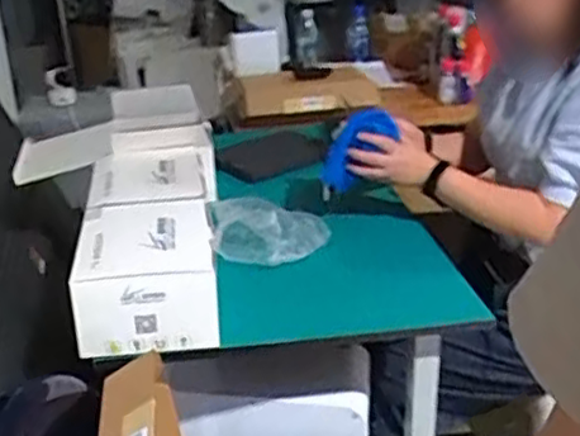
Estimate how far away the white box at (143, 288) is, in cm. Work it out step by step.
Edge pixels: (140, 203), (139, 354)
Real size ≈ 23.4 cm
Size in the image = √((140 − 139)² + (354 − 203)²) = 151 px
Focal length ≈ 790 px
Distance = focal length × real size / size in the image = 790 × 23.4 / 151 = 122.4 cm
